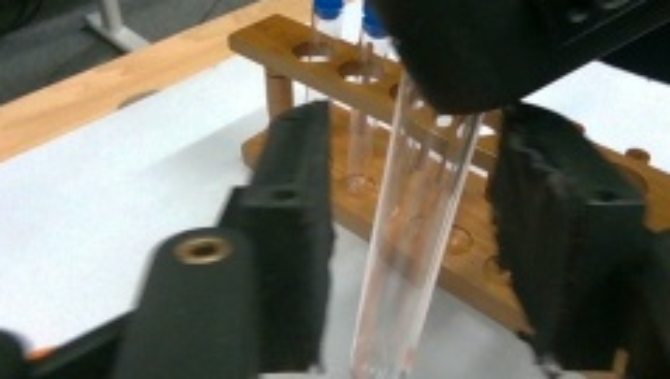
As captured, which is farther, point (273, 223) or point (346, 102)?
point (346, 102)

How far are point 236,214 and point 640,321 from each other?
2.00 inches

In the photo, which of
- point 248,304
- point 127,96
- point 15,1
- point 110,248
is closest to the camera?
point 248,304

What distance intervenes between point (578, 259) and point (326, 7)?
0.220 metres

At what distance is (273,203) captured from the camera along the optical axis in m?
0.078

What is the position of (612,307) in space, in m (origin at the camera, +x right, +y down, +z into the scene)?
(0.034, 0.014, 0.075)

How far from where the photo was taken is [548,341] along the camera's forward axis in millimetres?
80

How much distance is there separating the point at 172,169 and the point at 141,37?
1578 mm

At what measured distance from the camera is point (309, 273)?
0.264 feet

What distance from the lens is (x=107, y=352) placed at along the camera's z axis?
0.071m

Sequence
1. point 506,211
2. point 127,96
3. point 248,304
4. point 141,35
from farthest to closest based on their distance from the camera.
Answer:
point 141,35, point 127,96, point 506,211, point 248,304

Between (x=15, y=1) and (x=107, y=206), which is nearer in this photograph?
(x=107, y=206)

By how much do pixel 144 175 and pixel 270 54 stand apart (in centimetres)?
11.6

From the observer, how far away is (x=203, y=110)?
1.339 ft

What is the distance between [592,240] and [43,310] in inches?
10.85

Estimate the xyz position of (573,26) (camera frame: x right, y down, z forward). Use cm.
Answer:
(2.9, -2.0, 7.1)

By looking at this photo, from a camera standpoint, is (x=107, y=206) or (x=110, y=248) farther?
(x=107, y=206)

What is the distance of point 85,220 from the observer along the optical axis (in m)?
0.332

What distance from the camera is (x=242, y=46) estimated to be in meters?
0.306

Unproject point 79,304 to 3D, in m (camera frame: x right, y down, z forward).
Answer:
(-0.117, 0.052, 0.290)

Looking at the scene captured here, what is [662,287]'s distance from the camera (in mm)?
64

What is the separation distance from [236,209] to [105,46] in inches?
72.92

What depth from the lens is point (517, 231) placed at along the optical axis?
0.089 meters
